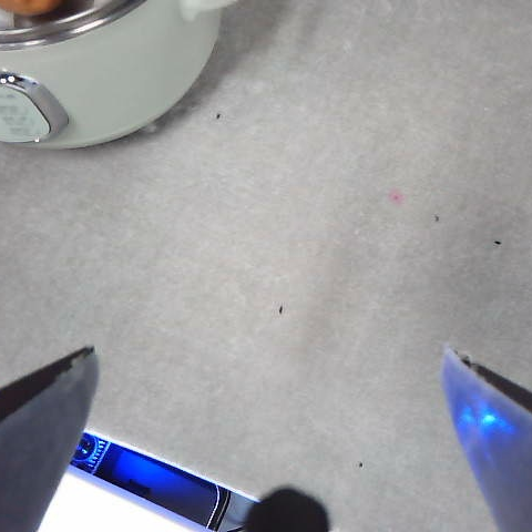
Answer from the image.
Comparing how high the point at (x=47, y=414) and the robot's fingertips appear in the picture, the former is lower.
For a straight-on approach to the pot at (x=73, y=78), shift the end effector 120mm to the left and 68mm up.
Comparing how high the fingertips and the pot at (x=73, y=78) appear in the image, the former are lower.
